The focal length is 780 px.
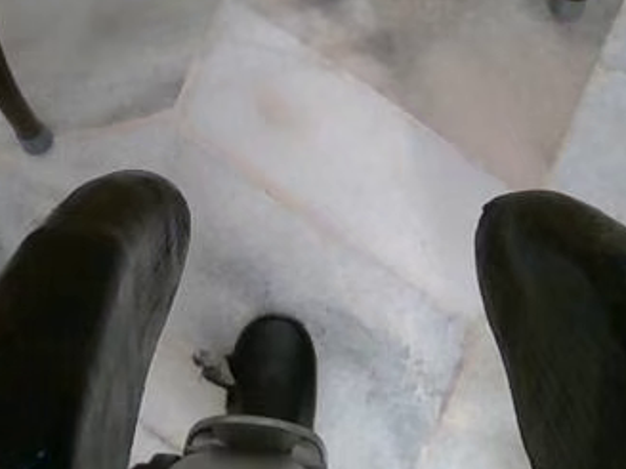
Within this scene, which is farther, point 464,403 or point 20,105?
point 464,403

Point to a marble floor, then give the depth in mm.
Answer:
(418, 98), 651 mm

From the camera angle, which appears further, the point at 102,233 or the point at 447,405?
the point at 447,405

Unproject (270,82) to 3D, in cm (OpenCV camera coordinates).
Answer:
(-3.7, -13.0, 64.7)

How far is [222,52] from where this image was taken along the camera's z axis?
25.39 inches

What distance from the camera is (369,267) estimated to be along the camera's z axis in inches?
25.64

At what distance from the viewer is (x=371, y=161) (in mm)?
651

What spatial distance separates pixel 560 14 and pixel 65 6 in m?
0.427

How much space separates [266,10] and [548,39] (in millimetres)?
243

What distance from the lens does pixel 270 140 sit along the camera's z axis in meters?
0.647

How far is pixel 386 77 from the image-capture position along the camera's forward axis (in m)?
0.650

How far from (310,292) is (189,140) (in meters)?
0.164

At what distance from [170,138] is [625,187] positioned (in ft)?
1.267

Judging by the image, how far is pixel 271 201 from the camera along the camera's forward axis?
64.8 cm

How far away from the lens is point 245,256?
64.6 cm

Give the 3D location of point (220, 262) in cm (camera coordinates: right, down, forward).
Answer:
(-7.9, 2.3, 64.5)

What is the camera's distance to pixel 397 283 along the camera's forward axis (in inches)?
25.67

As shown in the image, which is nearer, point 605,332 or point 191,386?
point 605,332
